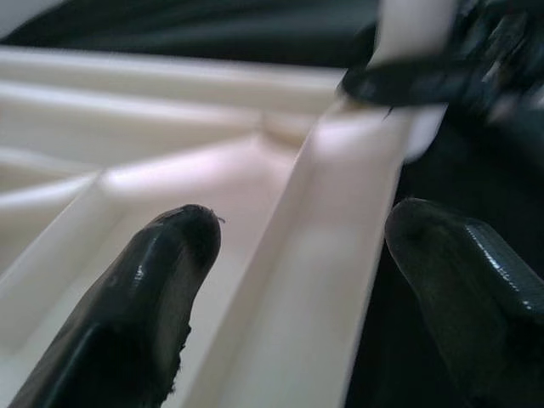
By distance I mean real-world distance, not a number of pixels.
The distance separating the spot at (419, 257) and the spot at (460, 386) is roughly 2.8cm.
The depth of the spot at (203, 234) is 8.7cm.
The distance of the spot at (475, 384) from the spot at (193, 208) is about 7.5cm.
